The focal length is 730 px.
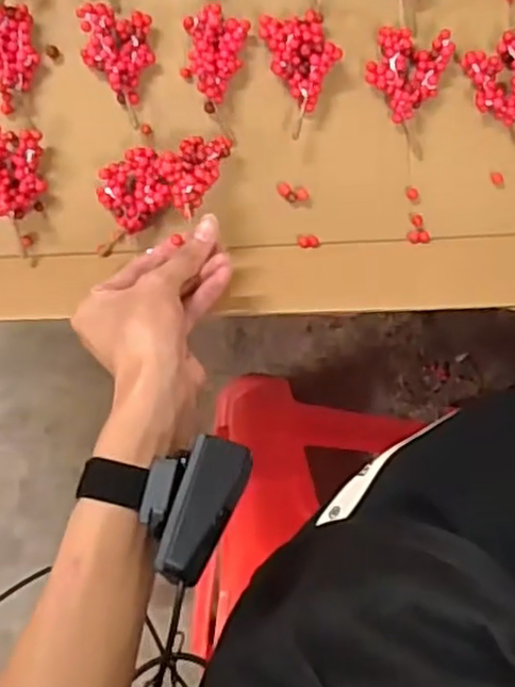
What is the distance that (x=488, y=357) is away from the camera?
1.017 meters

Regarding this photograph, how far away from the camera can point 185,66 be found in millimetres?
505

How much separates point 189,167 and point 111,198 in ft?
0.218

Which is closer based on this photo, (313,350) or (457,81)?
(457,81)

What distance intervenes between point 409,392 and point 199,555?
708 millimetres

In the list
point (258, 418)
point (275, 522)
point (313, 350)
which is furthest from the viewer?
point (313, 350)

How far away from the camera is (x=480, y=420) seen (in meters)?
0.491

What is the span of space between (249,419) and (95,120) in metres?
0.465

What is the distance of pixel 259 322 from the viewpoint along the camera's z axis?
101.5 cm

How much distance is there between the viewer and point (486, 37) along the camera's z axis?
498 millimetres

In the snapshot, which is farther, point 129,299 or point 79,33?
point 79,33

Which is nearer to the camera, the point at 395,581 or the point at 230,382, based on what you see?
the point at 395,581

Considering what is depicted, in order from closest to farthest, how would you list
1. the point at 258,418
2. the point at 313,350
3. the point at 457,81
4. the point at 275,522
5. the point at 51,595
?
the point at 51,595 < the point at 457,81 < the point at 275,522 < the point at 258,418 < the point at 313,350

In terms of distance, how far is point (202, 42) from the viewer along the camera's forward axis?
49.0cm

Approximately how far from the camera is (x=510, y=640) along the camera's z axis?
16.05 inches

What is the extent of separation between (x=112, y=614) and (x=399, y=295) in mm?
282

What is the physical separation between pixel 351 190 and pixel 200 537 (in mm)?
277

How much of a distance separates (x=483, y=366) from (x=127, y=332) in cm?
72.5

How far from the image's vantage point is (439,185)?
51.3 cm

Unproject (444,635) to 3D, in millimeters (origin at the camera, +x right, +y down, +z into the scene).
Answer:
(99, 154, 391)

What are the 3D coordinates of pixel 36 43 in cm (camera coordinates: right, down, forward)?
(-15.7, -21.4, 51.1)

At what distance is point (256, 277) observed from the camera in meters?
0.514

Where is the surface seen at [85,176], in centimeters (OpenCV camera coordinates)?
(-12.5, -12.2, 52.5)
